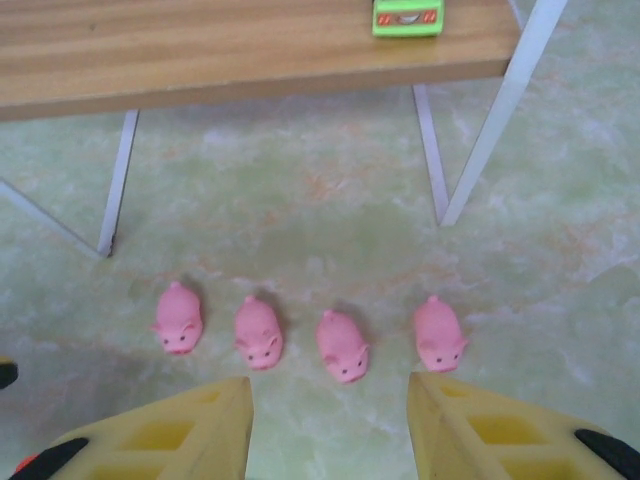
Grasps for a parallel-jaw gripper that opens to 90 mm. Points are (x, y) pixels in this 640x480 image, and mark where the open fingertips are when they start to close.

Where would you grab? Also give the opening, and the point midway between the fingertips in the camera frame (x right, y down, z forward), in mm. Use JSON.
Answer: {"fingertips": [[225, 336], [298, 332]], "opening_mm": 53, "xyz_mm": [-44, 67, 280]}

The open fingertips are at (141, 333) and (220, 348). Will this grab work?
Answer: Yes

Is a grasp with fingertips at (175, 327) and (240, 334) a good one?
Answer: No

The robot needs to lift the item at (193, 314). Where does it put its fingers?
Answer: [[152, 320], [218, 318]]

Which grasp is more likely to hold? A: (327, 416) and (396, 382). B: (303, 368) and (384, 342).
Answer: B

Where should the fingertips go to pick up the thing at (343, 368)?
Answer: [[307, 361], [375, 334]]

